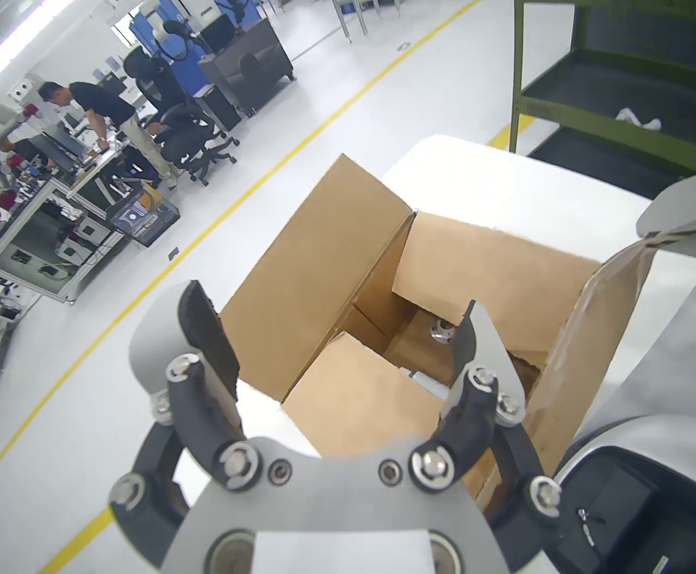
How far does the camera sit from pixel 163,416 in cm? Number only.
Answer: 7.2
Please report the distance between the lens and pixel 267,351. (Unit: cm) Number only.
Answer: 32.5
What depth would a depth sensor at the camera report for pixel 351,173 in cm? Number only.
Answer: 33.0
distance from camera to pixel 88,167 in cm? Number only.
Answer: 231.1
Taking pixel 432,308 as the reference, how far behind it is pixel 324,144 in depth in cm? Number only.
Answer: 174.2
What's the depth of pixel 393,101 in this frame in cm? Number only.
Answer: 198.0
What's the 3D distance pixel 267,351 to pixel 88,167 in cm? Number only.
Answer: 328.7
